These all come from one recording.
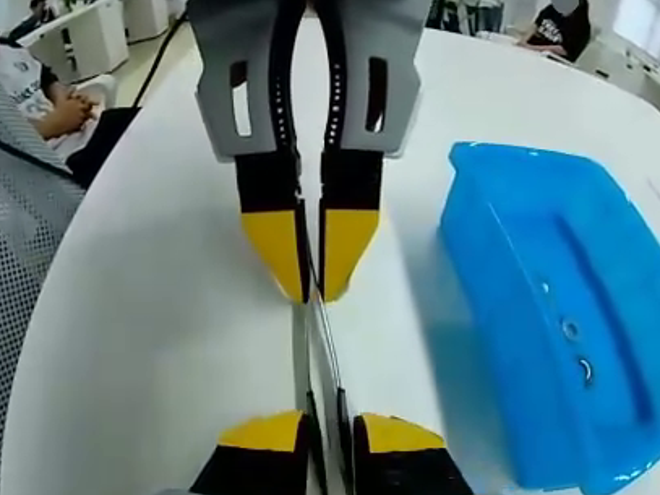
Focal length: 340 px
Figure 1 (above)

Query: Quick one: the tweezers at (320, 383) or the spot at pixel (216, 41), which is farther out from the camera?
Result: The tweezers at (320, 383)
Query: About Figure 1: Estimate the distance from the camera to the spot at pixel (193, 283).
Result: ~0.162m
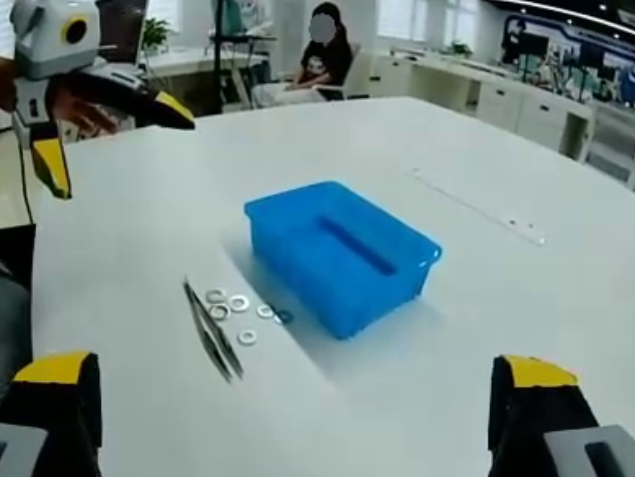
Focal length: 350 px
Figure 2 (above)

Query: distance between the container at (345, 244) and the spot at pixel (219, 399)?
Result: ~0.220m
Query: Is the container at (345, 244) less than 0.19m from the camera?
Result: No
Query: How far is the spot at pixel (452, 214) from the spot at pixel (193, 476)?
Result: ~0.440m
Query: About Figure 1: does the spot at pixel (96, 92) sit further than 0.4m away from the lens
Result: Yes
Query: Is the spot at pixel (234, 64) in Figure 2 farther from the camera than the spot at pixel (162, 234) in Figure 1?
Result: Yes
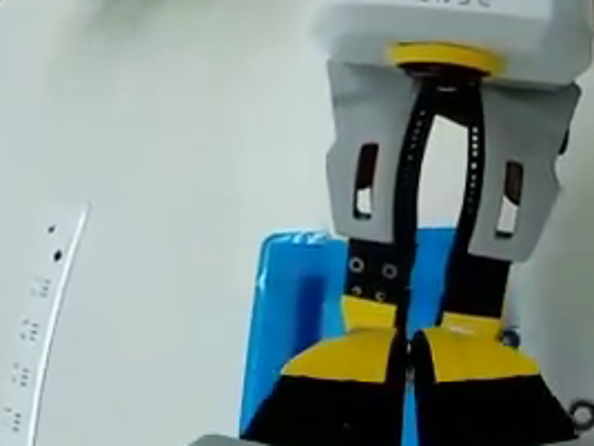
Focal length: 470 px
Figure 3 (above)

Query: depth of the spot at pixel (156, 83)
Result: ~0.470m
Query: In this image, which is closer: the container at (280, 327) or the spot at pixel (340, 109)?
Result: The spot at pixel (340, 109)
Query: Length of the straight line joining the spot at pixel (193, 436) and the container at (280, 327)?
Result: ~0.102m
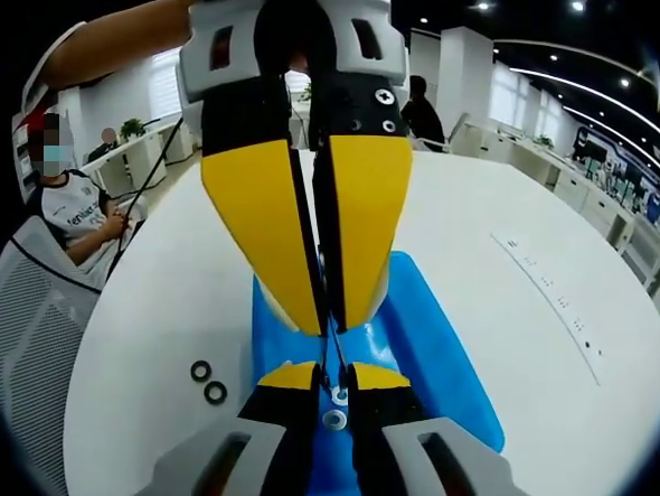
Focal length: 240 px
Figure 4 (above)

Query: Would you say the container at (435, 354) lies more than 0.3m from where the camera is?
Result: No
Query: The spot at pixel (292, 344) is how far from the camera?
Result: ~0.172m
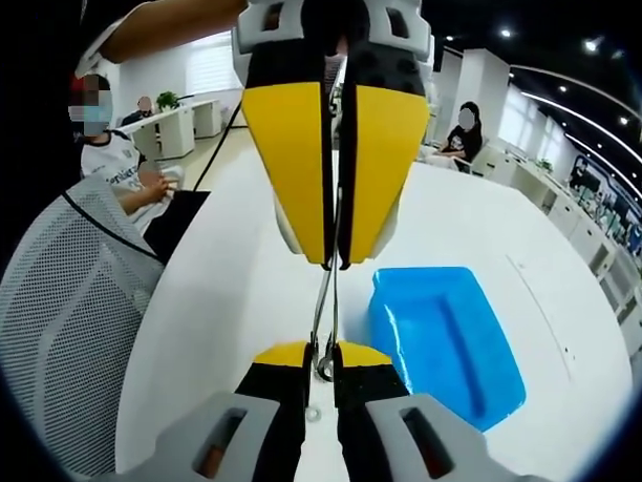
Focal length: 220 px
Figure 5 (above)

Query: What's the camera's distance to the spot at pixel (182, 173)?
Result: ~0.839m
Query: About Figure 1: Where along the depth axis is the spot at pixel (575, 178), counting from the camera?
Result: ~0.178m
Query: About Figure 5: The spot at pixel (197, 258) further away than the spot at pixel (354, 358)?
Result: Yes
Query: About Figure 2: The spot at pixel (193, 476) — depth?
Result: ~0.168m
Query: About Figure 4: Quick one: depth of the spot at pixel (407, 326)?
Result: ~0.169m
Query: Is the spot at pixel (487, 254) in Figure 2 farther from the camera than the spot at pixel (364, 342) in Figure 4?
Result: Yes
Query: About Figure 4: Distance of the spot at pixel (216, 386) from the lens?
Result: ~0.140m
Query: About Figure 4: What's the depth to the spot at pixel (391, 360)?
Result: ~0.163m
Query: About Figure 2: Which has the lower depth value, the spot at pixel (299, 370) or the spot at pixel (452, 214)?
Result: The spot at pixel (299, 370)
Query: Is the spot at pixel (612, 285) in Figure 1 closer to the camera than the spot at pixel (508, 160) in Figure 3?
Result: No
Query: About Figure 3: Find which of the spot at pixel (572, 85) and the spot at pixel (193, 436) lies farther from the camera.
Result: The spot at pixel (193, 436)
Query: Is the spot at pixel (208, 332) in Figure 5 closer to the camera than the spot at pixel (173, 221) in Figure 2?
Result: Yes
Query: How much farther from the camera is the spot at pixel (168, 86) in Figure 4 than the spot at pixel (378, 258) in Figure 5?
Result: 2.526m
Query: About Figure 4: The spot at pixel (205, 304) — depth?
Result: ~0.203m
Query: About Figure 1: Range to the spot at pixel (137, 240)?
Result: ~0.178m
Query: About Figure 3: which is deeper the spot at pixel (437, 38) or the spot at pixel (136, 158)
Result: The spot at pixel (136, 158)
